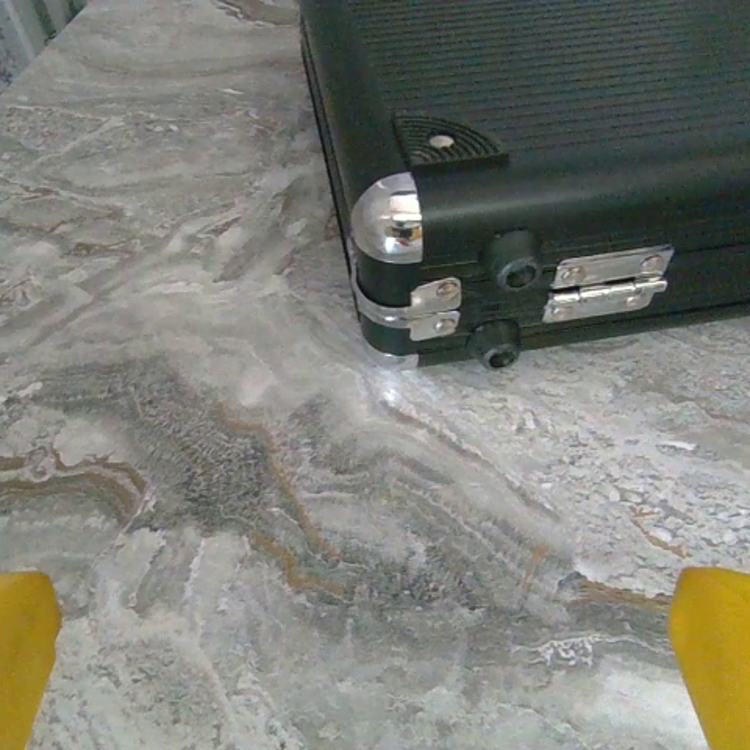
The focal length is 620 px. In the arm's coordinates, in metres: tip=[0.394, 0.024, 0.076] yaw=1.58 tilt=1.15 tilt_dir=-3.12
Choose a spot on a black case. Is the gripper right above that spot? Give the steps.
Black case: pixel (596, 125)
Where the gripper would land: (368, 697)
Gap right in the picture ≈ 0.062 m
Gap up in the picture ≈ 0.120 m
Picture right, in the arm's axes = (cos(yaw), sin(yaw)) = (cos(1.58), sin(1.58)) = (-0.009, 1.000)
Picture up, in the arm's axes = (-sin(yaw), cos(yaw)) = (-1.000, -0.009)
Move = gap right × picture right + gap up × picture up = 0.062 × (-0.009, 1.000) + 0.120 × (-1.000, -0.009) = (-0.121, 0.061) m
Target = tip + move = (0.394, 0.024) + (-0.121, 0.061) = (0.273, 0.085) m
Length of the move = √((-0.121)² + 0.061²) = 0.136 m
Lined up (within 0.02 m)? 0.136 ≥ 0.02, so no
